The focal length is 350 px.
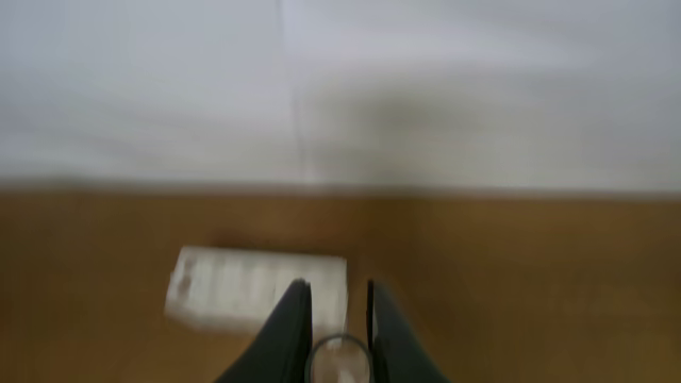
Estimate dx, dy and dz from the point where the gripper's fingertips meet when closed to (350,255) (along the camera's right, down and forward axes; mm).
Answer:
(15, 49, 357)

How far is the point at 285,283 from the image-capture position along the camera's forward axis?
0.348 m

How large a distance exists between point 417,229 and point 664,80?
29.6cm

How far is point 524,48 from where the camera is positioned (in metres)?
0.315

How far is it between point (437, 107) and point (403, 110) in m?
0.037

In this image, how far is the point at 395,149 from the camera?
438mm

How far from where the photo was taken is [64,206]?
0.506 m

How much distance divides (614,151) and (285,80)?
405 millimetres

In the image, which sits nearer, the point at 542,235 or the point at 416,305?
the point at 416,305

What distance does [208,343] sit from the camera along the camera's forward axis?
40.4 cm

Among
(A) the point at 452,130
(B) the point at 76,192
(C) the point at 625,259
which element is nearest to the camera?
(A) the point at 452,130

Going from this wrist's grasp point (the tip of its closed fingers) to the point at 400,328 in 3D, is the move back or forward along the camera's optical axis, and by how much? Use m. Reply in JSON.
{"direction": "back", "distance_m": 0.025}

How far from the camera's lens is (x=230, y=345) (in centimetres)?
40.2

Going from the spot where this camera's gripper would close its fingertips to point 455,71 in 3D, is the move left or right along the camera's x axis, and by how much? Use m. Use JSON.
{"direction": "right", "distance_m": 0.114}

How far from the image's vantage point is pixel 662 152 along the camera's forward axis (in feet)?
1.386

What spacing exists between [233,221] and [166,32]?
254 millimetres

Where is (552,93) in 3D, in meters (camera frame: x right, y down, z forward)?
(0.219, -0.105, 0.355)

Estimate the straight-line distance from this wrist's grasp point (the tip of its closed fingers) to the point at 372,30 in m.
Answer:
0.274

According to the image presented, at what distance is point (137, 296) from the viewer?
1.426 feet

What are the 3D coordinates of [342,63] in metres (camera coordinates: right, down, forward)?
(0.003, -0.127, 0.336)

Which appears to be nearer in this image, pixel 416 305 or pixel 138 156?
pixel 416 305

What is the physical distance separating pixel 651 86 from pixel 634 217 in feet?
0.703

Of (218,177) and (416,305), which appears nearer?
(416,305)

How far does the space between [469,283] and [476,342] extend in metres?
0.069

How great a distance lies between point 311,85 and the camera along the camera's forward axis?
0.360 metres

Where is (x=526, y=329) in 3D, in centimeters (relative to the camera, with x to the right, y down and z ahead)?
(21.8, 15.6, 40.3)

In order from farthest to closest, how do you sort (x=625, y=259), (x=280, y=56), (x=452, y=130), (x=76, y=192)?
(x=76, y=192) > (x=625, y=259) > (x=452, y=130) > (x=280, y=56)
